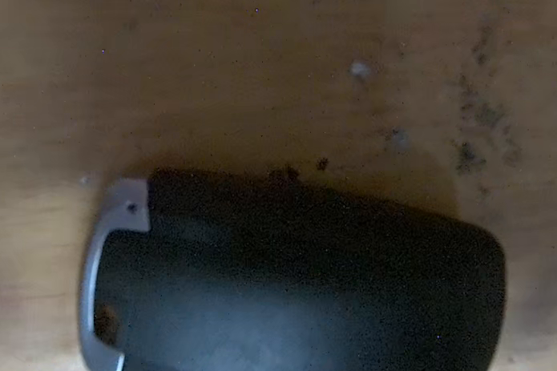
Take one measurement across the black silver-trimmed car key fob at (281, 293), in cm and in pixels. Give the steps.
True span ≈ 7.3 cm
Edges: (83, 272), (501, 318)
Span in the image = sqrt((501 - 83)^2 + (318 - 272)^2) = 421 px
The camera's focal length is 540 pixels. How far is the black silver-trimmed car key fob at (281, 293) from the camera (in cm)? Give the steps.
Distance from the camera = focal length * true span / span in the image = 540 * 7.3 / 421 = 9.4 cm
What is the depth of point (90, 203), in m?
0.104
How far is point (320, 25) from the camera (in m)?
0.094
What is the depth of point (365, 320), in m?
0.091
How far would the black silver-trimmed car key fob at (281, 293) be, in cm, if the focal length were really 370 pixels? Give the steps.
Distance from the camera = focal length * true span / span in the image = 370 * 7.3 / 421 = 6.4 cm
